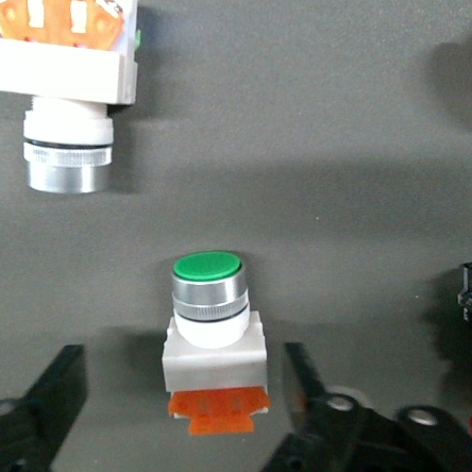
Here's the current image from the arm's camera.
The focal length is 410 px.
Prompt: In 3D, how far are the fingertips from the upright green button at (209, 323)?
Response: 3.4 cm.

